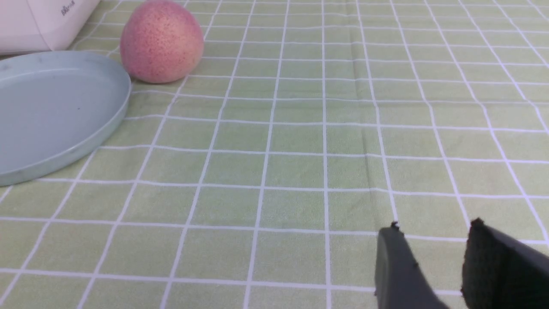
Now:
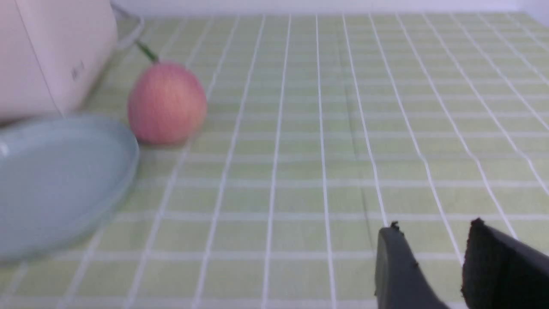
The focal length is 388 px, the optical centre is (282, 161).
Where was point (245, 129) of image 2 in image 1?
[244, 70]
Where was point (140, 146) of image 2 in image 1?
[133, 83]
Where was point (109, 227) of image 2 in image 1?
[100, 157]
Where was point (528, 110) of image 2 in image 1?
[539, 61]
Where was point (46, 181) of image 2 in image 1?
[35, 111]
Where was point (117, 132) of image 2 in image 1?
[110, 65]
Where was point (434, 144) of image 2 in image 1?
[440, 90]
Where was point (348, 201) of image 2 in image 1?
[347, 141]
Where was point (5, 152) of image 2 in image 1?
out of view
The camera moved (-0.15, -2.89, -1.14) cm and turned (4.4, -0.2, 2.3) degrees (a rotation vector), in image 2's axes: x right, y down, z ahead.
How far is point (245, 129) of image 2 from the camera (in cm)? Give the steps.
Match in image 1: (244, 70)
Lens distortion: small
With the camera's turn undone = (244, 70) rotated by (-4.4, 0.2, -2.3) degrees = (243, 102)
Disparity in y = 102 - 129 = -27 px
Pixels from centre = 102 - 161 = -59 px
Depth = (focal length × move down - pixels from centre × move ahead) / disparity = (388 × (-2.89) - (-59) × (-1.14)) / (-27) = (-1121.32 - 67.26) / (-27) = -1188.58 / (-27) = 44.0 cm
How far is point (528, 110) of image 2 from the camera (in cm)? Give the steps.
Match in image 1: (539, 61)
Lens distortion: small
With the camera's turn undone = (539, 61) rotated by (-4.4, 0.2, -2.3) degrees = (533, 82)
Disparity in y = 82 - 110 = -28 px
Pixels from centre = 82 - 161 = -79 px
Depth = (focal length × move down - pixels from centre × move ahead) / disparity = (388 × (-2.89) - (-79) × (-1.14)) / (-28) = (-1121.32 - 90.06) / (-28) = -1211.38 / (-28) = 43.3 cm
